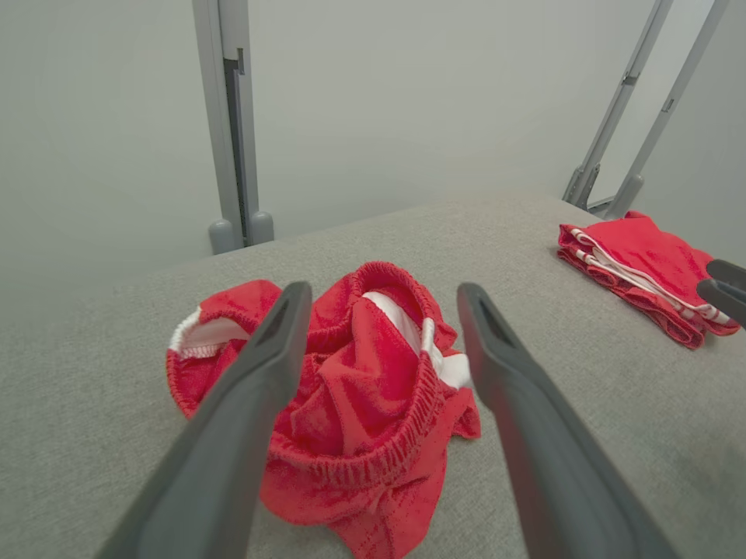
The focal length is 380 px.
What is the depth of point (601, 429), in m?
0.265
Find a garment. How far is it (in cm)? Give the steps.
Location: (639, 261)
Endpoints: (591, 225), (737, 330)
Apparent size = sqrt((737 - 591)^2 + (330 - 225)^2) = 180 px
Physical size ≈ 17.8 cm
Depth = focal length * physical size / apparent size = 380 * 17.8 / 180 = 37.6 cm
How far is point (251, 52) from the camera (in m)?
0.520
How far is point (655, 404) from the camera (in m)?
0.291
